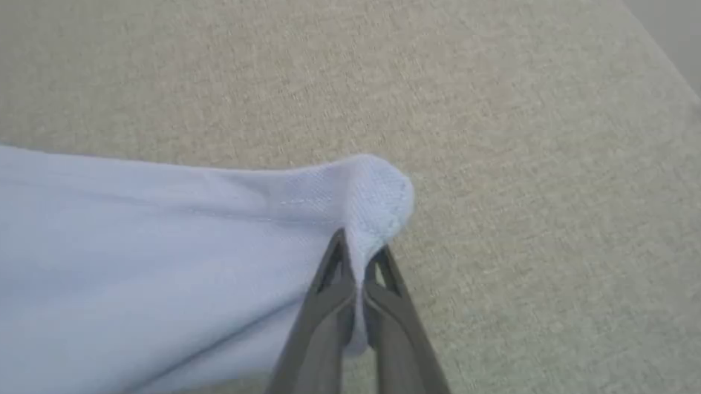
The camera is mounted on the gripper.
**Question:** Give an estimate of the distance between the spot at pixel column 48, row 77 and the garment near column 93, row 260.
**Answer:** 0.129 meters

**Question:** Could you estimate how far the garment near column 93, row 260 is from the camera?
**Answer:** 0.154 meters

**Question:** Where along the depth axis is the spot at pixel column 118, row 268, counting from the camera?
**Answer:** 0.151 meters

